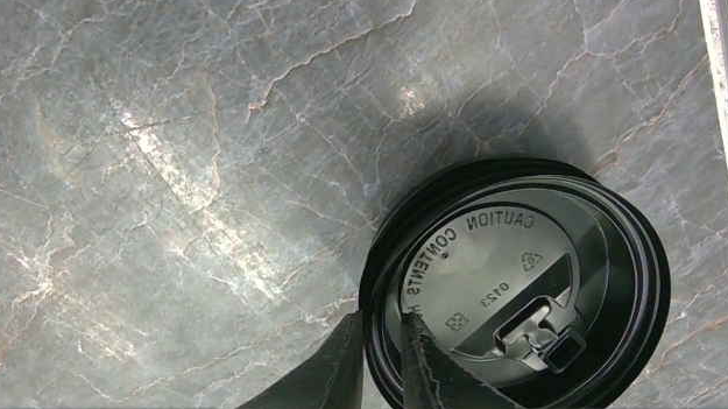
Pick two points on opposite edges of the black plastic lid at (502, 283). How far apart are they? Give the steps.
Real size ≈ 9.2 cm
Opposite edges: (361, 289), (668, 278)
Apparent size = √((668 - 361)² + (289 - 278)²) = 307 px
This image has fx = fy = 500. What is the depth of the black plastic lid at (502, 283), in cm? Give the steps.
Depth = focal length · real size / apparent size = 500 · 9.2 / 307 = 15.0 cm
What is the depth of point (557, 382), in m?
0.167
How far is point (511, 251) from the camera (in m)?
0.152
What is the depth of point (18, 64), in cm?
13.8
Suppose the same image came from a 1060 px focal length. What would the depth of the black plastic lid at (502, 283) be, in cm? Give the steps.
Depth = focal length · real size / apparent size = 1060 · 9.2 / 307 = 31.8 cm
